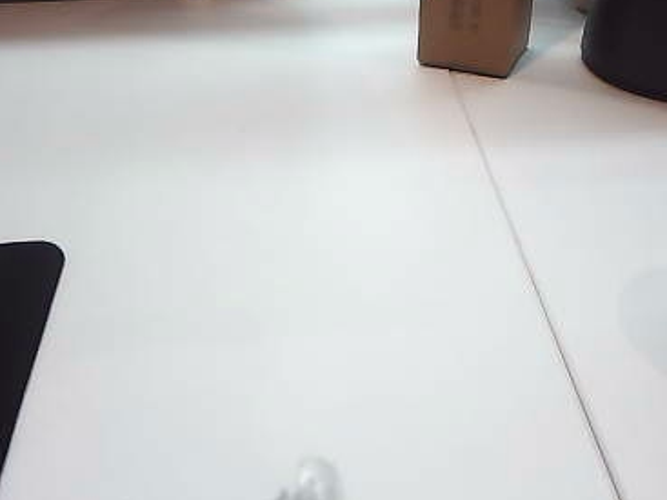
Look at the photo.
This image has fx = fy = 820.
Let me know the depth of point [318, 208].
A) 46 mm
B) 205 mm
C) 430 mm
D) 97 mm
Answer:
C) 430 mm
How far away does point [482, 426] sit from the point where this was shot?
A) 300 mm
B) 75 mm
C) 150 mm
Answer:
A) 300 mm
Work out which of point [33, 426] and point [553, 166] is closer to the camera.
A) point [33, 426]
B) point [553, 166]
Answer:
A) point [33, 426]
Which one is closer to the lens, point [59, 246] or point [222, 84], in this image?
A) point [222, 84]
B) point [59, 246]
Answer:
B) point [59, 246]
